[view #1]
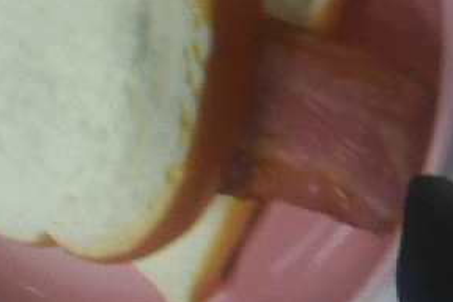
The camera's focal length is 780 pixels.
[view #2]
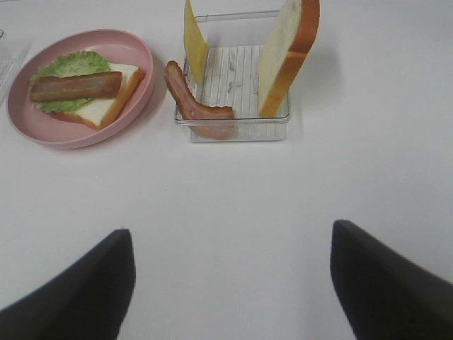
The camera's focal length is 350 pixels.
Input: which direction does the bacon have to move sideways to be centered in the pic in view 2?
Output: right
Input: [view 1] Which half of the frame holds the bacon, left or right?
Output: right
